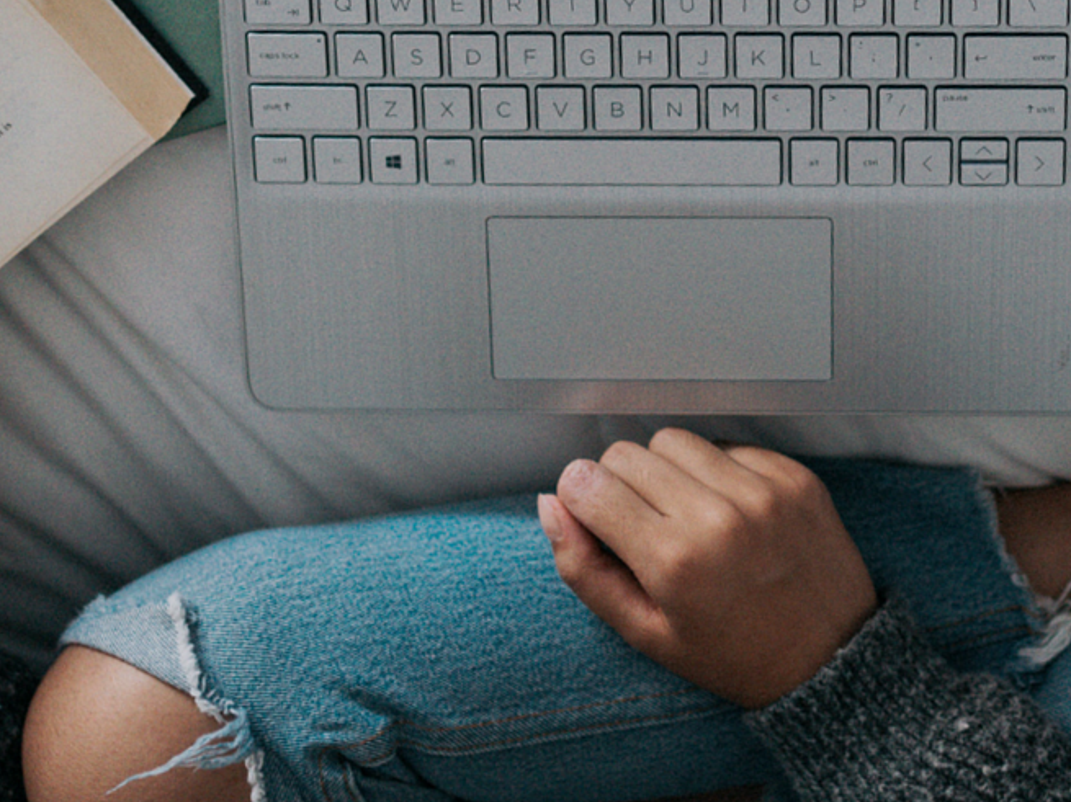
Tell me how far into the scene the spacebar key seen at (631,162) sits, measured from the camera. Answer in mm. 645 mm.
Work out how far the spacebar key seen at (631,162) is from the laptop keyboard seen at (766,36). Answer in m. 0.061 m.
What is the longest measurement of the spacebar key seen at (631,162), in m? 0.099 m.
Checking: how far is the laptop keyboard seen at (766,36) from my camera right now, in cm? 63.8 cm.
